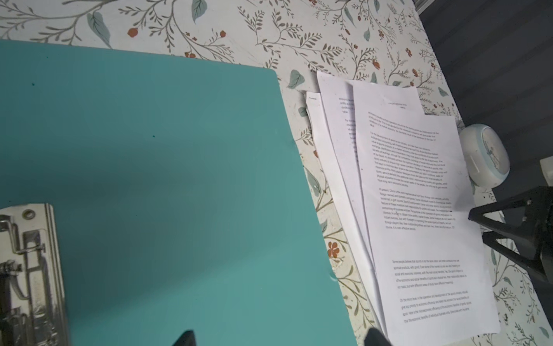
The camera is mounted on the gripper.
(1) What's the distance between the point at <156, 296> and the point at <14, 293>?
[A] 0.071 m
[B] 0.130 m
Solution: A
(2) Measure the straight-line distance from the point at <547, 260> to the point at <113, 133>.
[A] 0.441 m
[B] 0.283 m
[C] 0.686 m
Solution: A
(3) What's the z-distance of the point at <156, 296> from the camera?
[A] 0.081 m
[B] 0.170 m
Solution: B
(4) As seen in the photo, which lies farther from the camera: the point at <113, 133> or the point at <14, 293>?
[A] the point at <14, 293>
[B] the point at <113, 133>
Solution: B
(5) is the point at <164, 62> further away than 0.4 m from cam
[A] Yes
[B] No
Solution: B
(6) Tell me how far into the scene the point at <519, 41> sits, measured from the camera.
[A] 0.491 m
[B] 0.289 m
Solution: A
